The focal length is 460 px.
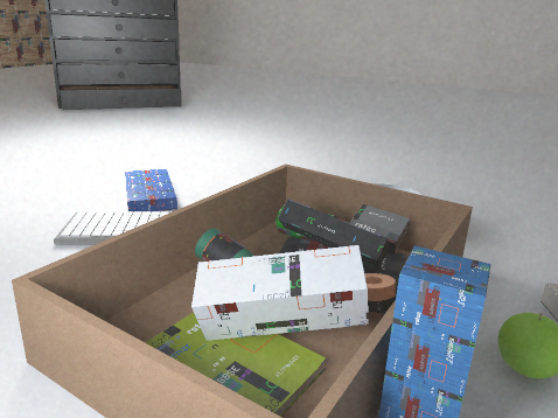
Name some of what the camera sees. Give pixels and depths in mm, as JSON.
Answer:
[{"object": "box", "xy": [280, 293], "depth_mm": 563}]

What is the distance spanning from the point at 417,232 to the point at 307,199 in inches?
9.64

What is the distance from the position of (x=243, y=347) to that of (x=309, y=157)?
0.976 meters

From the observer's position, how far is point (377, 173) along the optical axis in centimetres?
137.4

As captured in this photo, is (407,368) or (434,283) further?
(407,368)

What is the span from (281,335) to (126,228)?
432 millimetres

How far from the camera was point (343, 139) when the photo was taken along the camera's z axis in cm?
174.7

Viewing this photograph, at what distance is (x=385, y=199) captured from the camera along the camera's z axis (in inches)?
35.45

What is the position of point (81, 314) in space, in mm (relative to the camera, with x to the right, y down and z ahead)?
(-208, 111, 497)

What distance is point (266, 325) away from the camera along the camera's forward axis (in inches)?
23.52

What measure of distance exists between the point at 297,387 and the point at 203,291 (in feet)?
0.524

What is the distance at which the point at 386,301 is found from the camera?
0.706m

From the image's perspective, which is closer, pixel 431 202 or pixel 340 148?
pixel 431 202

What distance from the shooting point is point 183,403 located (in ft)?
1.415

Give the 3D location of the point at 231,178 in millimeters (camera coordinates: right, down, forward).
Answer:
(-130, -87, 1285)

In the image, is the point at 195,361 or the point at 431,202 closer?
the point at 195,361

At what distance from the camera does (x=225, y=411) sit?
1.311ft

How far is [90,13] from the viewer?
197.0 cm
